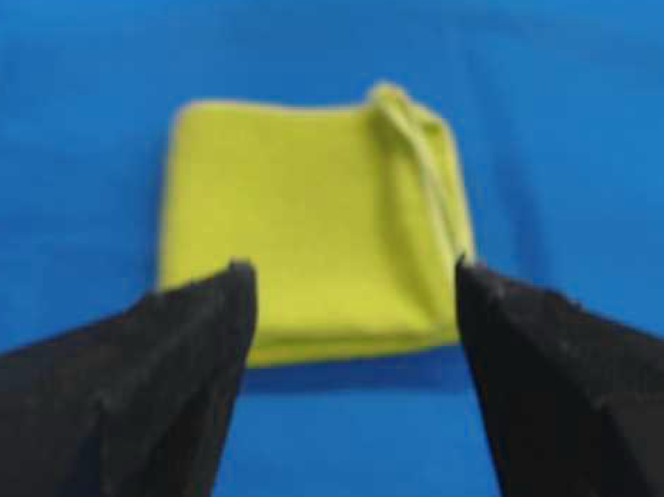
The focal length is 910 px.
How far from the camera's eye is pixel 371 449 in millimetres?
377

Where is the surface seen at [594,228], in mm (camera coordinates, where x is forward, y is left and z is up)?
(444, -129, 10)

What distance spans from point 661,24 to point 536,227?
182 mm

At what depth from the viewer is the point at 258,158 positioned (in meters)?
0.461

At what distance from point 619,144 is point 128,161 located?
0.856 ft

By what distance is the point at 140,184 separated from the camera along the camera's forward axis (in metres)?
0.477

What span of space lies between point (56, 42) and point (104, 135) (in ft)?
0.309

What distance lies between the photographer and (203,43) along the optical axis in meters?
0.546

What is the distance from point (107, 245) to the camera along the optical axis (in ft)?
1.484

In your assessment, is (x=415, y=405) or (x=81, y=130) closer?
(x=415, y=405)

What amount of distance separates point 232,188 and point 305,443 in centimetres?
13.6

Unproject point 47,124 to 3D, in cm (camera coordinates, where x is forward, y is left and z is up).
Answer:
(50.9, 15.9, 7.0)

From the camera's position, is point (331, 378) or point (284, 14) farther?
point (284, 14)

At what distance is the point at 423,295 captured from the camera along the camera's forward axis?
1.324 feet

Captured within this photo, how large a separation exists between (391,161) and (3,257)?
199 mm

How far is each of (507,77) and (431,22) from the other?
0.066 m

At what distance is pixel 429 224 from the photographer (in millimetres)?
430

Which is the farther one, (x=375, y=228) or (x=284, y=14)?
(x=284, y=14)

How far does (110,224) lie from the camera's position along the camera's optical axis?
46.1 cm

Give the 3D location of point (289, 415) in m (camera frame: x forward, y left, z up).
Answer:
(0.389, 0.018, -0.072)

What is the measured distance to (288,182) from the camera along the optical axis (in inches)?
17.78
